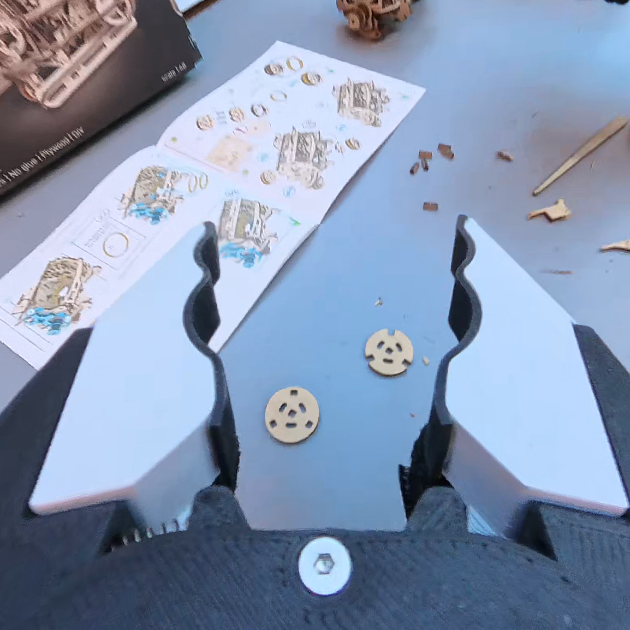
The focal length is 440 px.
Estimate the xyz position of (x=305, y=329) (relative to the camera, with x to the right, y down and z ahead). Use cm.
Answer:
(-0.4, 0.5, 23.8)

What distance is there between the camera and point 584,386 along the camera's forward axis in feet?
0.25

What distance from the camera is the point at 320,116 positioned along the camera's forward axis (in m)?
0.31

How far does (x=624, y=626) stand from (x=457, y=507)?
0.02m

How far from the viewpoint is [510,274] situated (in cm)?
10.2

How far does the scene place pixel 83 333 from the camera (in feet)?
0.30

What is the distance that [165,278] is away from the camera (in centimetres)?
10.5

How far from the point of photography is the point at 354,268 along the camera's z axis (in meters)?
0.25

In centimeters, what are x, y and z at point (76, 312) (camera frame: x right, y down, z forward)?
(-13.2, -0.4, 25.5)

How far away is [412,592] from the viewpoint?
52mm

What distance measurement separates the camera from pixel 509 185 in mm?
268

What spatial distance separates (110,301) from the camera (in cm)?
25.6

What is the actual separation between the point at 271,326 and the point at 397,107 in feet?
0.64

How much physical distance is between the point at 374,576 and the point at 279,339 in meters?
0.19

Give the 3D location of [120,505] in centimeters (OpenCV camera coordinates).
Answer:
(-2.7, 2.5, 6.6)
